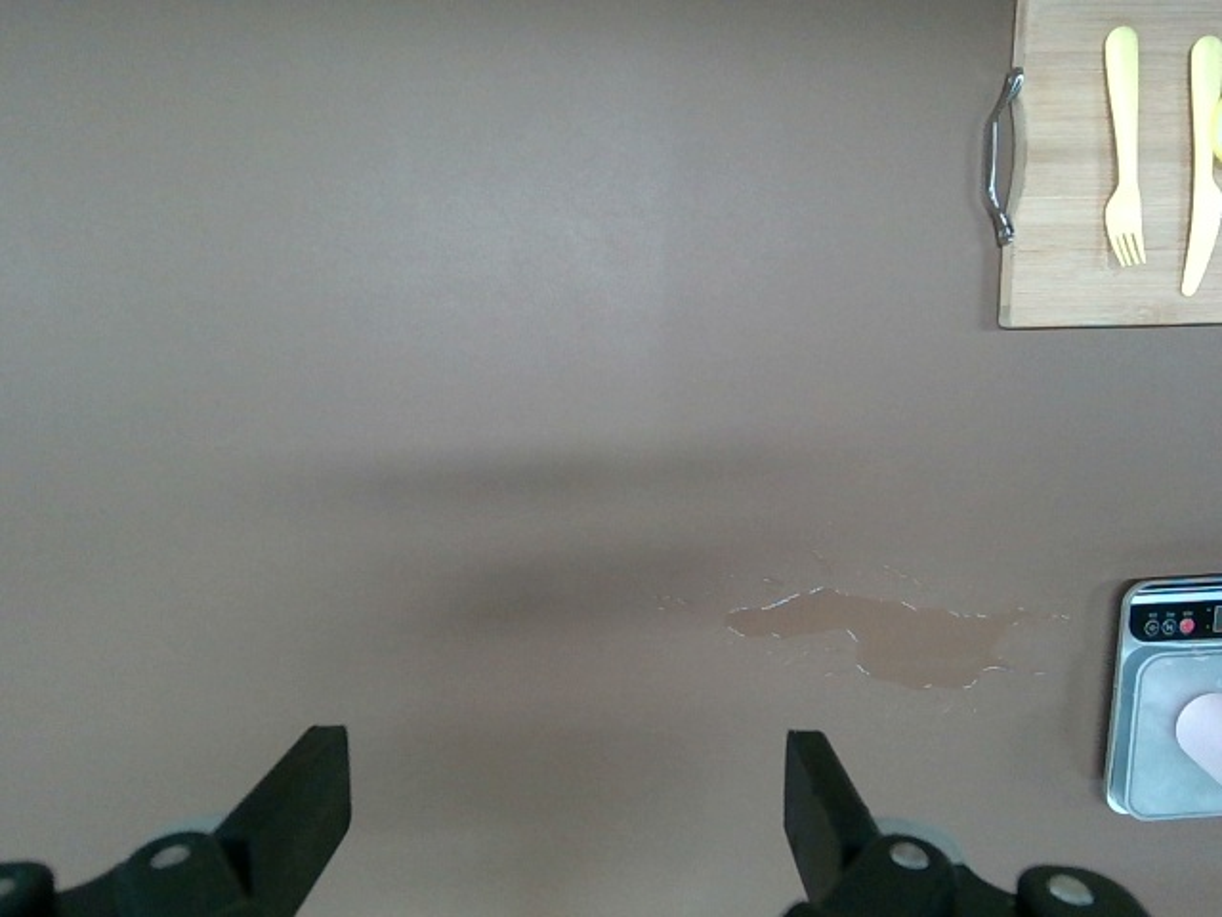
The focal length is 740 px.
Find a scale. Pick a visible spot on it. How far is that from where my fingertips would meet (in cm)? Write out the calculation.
Where the fingertips would meet: pixel (570, 746), depth ~ 16.4 cm
Scale: pixel (1165, 749), depth ~ 58.8 cm
Ahead = object depth - fingertip depth = 58.8 - 16.4 = 42.4 cm
Right of the fingertips ~ 45.0 cm
Down from the fingertips ~ 16.4 cm
Straight-line distance = sqrt(ahead**2 + right**2 + down**2) = sqrt(42.4**2 + 45.0**2 + 16.4**2) = 64.0 cm
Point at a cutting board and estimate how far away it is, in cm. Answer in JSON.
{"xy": [1062, 277], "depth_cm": 53.8}
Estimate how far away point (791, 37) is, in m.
0.50
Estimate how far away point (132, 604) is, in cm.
54.2
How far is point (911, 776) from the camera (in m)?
0.61
